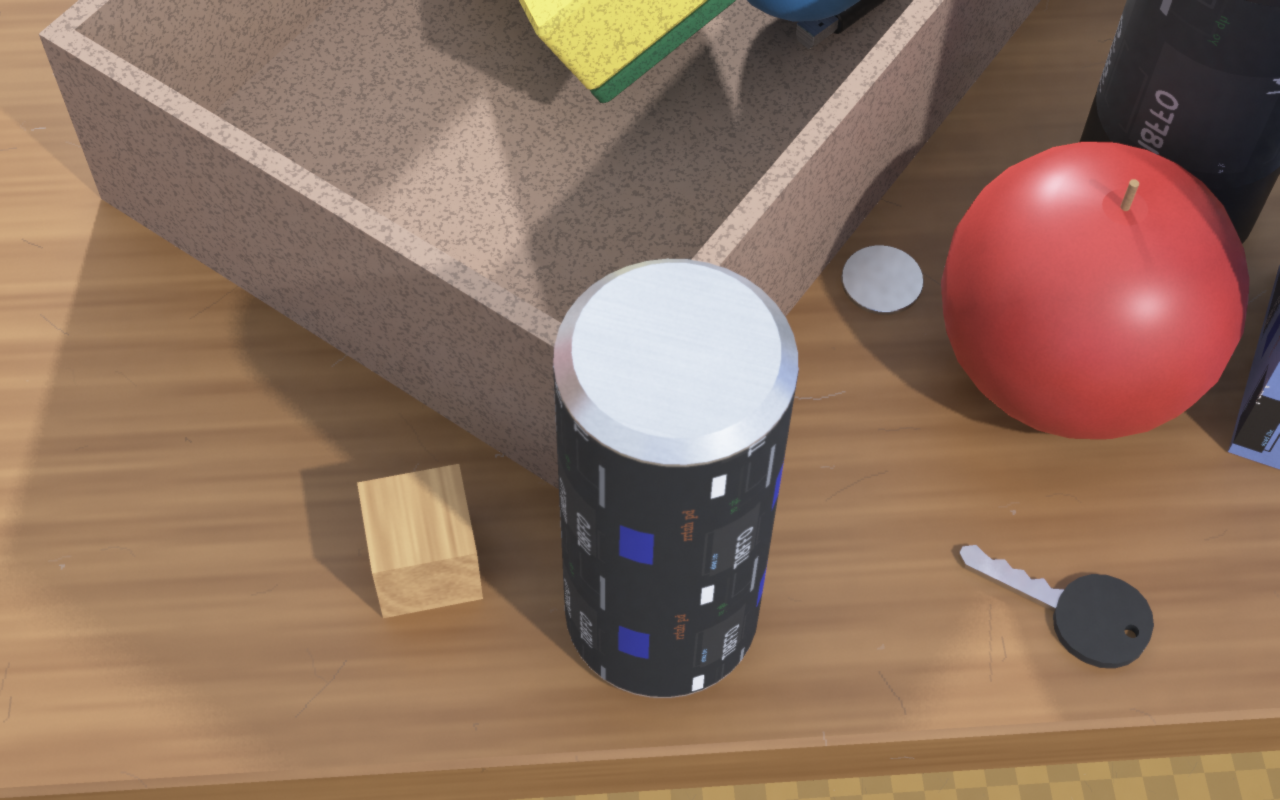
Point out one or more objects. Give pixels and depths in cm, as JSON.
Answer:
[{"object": "coin", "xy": [882, 280], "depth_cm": 56.7}, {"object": "cube", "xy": [420, 540], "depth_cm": 48.9}]

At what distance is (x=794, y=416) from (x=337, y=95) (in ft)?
0.614

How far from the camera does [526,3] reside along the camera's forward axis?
55.3 cm

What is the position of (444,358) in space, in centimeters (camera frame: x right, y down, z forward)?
(-5.4, -1.2, 51.1)

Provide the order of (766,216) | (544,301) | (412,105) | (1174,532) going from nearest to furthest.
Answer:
1. (766,216)
2. (1174,532)
3. (544,301)
4. (412,105)

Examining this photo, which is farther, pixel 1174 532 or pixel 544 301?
pixel 544 301

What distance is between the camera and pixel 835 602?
51.2 centimetres

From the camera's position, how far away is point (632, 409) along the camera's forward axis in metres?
0.387

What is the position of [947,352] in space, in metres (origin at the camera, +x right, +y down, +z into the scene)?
(0.093, -0.014, 0.556)

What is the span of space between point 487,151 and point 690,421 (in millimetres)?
229

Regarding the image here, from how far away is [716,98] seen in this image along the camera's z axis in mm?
604

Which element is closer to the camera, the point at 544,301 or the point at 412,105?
the point at 544,301

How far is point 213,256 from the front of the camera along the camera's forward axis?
1.837ft

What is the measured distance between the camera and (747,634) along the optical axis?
1.594 ft

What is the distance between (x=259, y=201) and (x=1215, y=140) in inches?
10.58

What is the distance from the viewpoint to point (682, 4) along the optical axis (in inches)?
21.66

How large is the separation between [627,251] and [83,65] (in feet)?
0.552

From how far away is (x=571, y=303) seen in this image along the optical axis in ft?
1.837
